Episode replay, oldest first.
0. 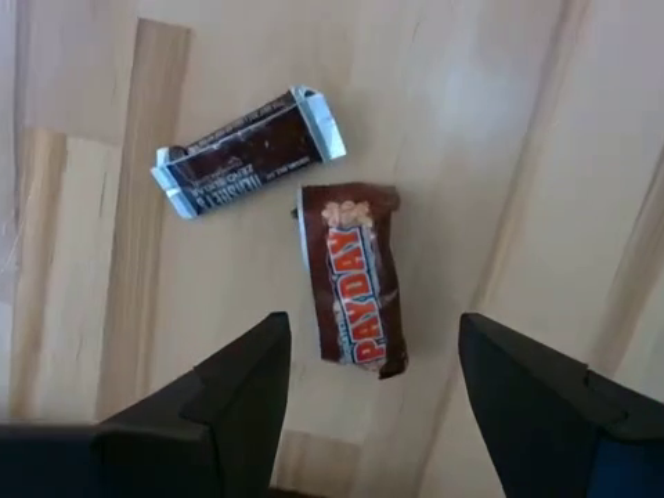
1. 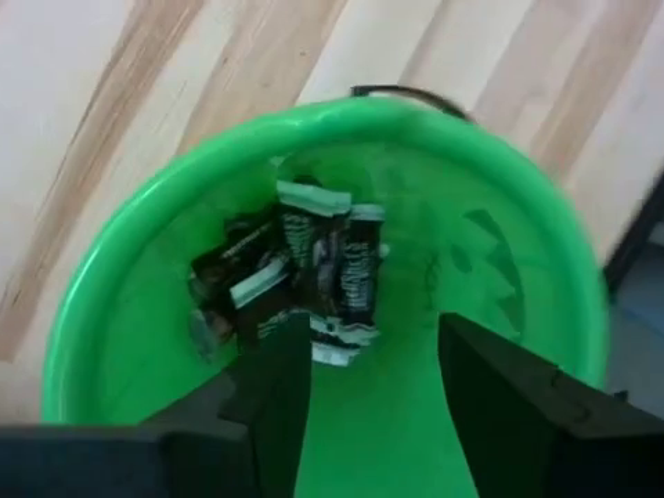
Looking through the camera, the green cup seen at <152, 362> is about 6.0 inches away.
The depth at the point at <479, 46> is 9.8 inches.
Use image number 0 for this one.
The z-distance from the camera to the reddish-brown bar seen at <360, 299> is 6.8 inches.
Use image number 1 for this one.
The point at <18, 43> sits 8.1 inches from the camera.
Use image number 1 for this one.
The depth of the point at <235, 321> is 7.8 inches.
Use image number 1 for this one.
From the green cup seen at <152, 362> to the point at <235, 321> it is 2.0 inches.
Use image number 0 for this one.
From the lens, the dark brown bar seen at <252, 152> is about 7.0 inches away.
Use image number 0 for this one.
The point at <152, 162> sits 7.6 inches from the camera.
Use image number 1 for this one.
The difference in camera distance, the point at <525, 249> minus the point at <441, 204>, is -0.9 inches.
